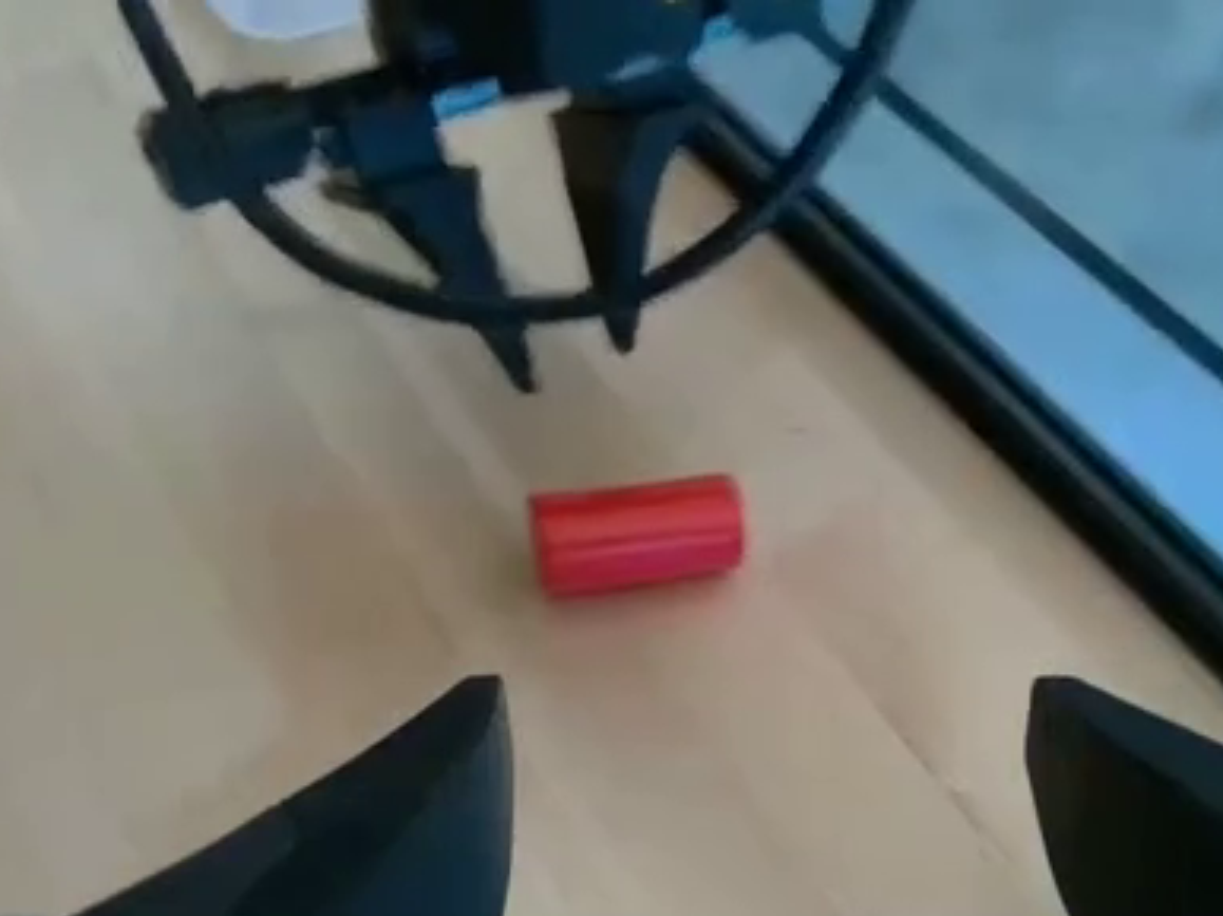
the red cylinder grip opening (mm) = 29
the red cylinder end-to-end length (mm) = 62
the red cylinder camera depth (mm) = 298
